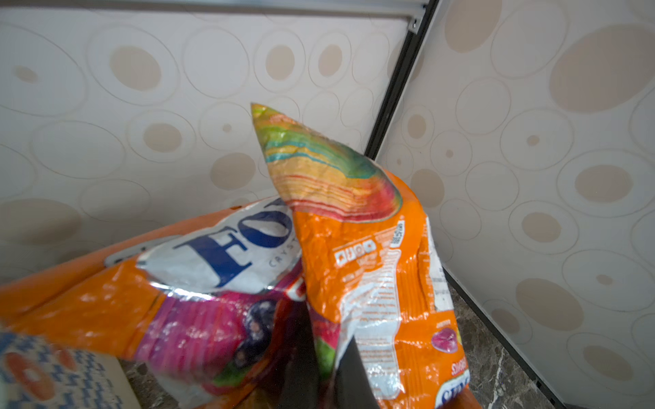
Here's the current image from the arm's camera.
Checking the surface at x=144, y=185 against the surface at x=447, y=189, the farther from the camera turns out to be the surface at x=447, y=189.
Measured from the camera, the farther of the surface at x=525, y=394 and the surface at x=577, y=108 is the surface at x=525, y=394.
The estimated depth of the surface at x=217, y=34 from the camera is three hundred forty-nine millimetres.
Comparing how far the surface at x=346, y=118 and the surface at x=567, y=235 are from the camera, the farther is the surface at x=346, y=118.
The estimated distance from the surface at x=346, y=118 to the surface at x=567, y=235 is five hundred eight millimetres.
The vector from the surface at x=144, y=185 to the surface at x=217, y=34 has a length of three hundred two millimetres.
